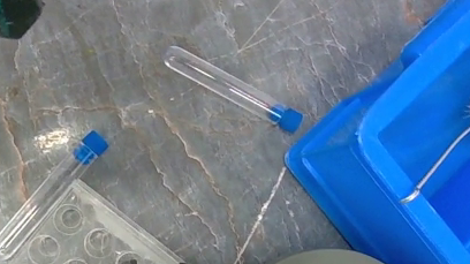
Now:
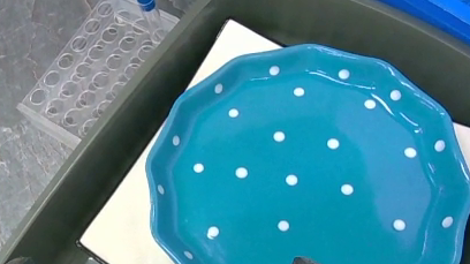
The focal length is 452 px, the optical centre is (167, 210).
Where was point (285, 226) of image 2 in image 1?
out of view
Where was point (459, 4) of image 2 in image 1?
out of view
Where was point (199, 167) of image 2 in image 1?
out of view
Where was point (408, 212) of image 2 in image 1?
out of view
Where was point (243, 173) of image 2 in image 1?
out of view
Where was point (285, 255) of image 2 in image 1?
out of view
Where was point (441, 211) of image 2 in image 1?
out of view
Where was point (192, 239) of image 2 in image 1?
out of view
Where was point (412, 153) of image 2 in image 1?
out of view
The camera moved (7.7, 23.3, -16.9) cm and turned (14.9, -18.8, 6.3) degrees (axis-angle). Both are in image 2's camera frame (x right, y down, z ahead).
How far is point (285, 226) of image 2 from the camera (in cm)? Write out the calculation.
Same point in image 1: out of view, so can't triangulate
Depth by eye ≈ 28.6 cm
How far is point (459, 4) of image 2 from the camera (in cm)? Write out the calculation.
Same point in image 1: out of view, so can't triangulate
Depth by eye ≈ 27.4 cm
